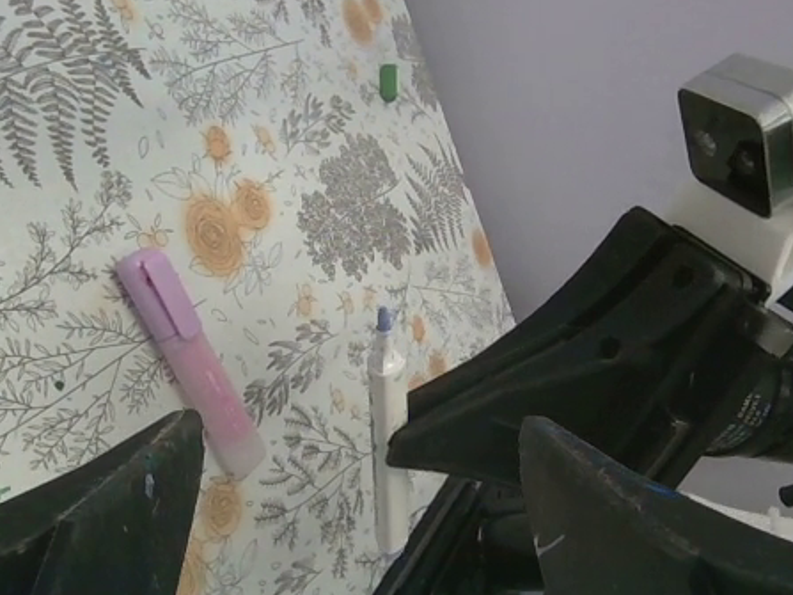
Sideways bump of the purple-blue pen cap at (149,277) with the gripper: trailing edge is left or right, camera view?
Right
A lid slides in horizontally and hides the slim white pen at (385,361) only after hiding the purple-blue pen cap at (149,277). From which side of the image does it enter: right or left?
Left
